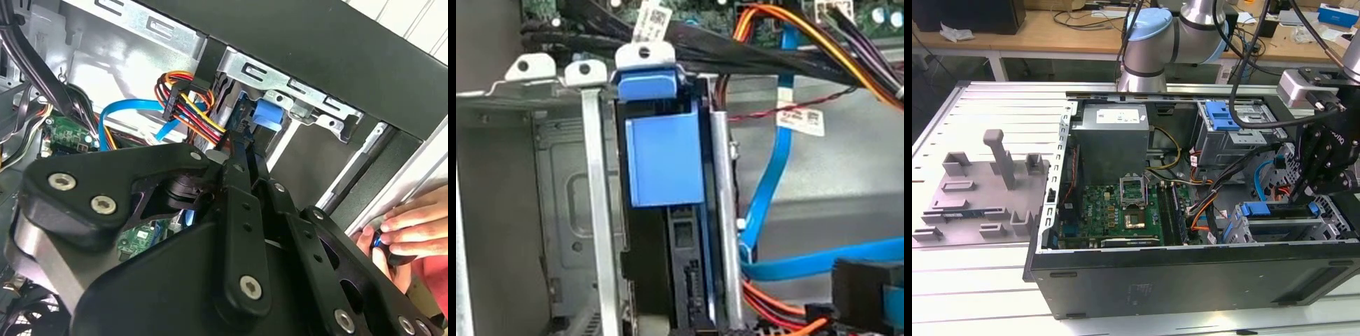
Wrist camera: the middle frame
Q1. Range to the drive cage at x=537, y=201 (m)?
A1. 0.319 m

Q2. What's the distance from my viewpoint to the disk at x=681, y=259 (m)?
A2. 0.176 m

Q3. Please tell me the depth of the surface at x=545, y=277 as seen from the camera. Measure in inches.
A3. 12.6 in

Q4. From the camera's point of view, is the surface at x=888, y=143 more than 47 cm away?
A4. no

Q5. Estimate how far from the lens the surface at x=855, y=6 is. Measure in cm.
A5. 29.7 cm

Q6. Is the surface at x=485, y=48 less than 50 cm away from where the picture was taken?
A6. yes

